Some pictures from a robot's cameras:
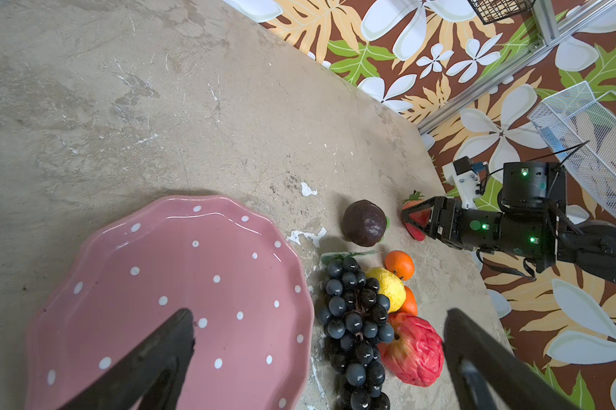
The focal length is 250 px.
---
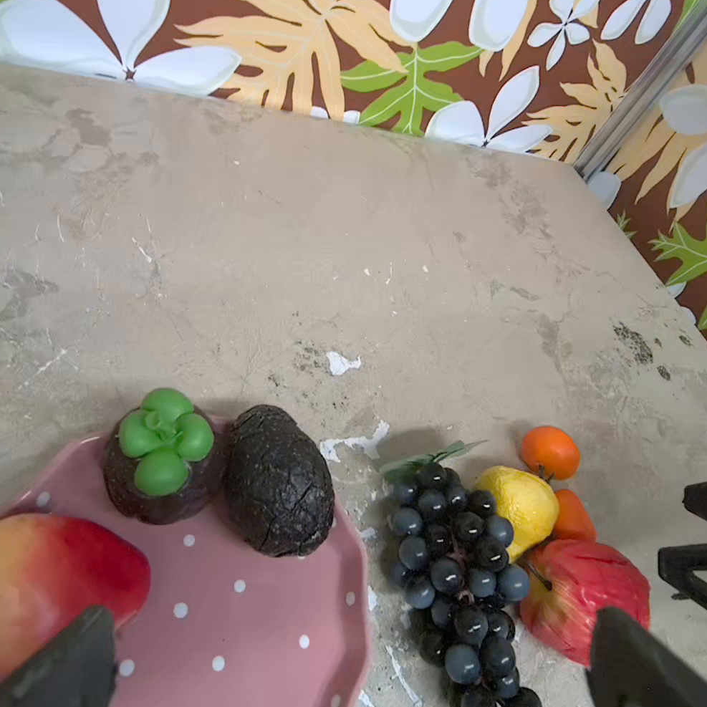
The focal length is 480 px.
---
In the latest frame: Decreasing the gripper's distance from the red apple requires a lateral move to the left.
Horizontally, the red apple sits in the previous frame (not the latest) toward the right.
